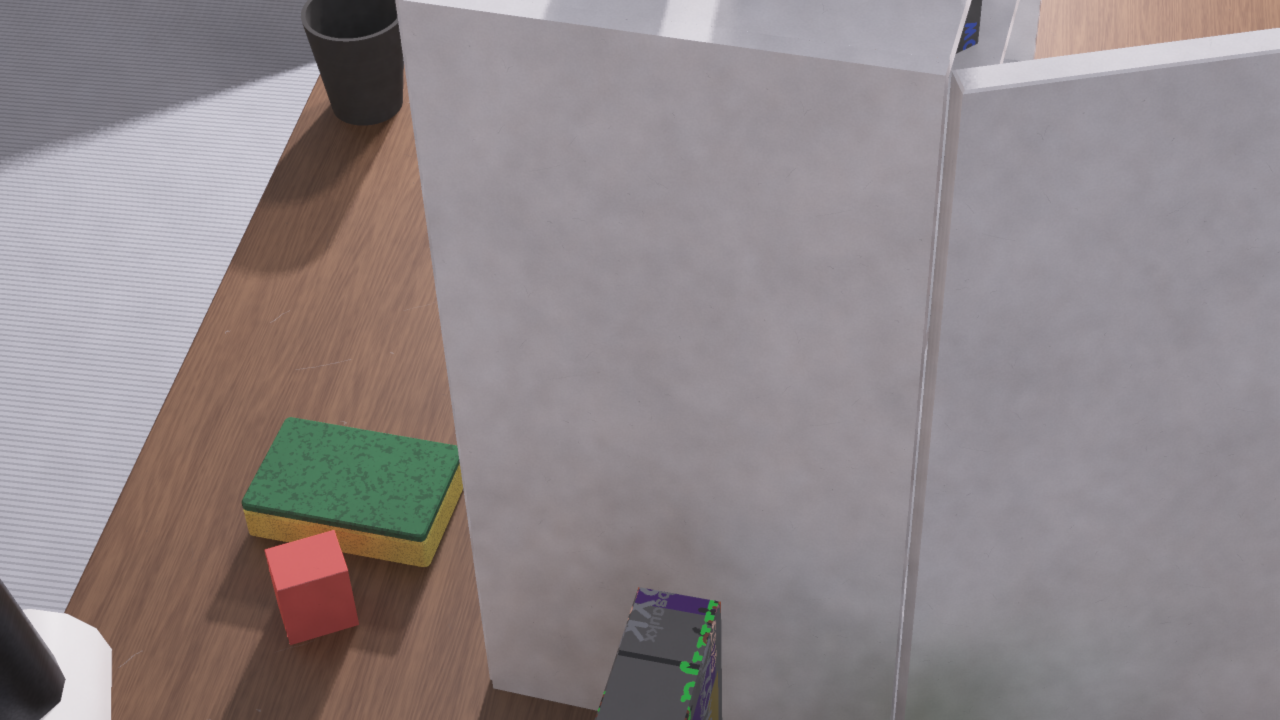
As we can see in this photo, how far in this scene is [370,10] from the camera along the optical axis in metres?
1.40

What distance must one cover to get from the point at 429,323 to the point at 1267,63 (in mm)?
641

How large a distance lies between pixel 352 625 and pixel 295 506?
0.07m

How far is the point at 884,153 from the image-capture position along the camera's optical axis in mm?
747

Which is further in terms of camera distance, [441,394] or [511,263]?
[441,394]

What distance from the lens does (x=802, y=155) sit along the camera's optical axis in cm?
75.8

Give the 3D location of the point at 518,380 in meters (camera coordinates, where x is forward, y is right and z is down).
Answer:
(0.887, -0.053, 0.009)

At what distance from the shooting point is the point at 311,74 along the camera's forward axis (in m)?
2.74

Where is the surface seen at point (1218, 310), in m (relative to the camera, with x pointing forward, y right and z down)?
(0.806, 0.228, -0.019)

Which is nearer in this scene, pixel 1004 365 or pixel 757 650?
pixel 1004 365

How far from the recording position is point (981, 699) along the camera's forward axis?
0.96 metres

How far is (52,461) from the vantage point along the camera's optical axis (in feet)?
7.35

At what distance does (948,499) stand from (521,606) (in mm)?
242

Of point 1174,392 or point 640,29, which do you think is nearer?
point 640,29

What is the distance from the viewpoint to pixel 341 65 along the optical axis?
4.449ft

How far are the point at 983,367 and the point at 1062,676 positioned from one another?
22.1 cm

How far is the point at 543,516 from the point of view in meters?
0.95

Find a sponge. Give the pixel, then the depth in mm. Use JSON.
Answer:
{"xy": [355, 490], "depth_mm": 1119}
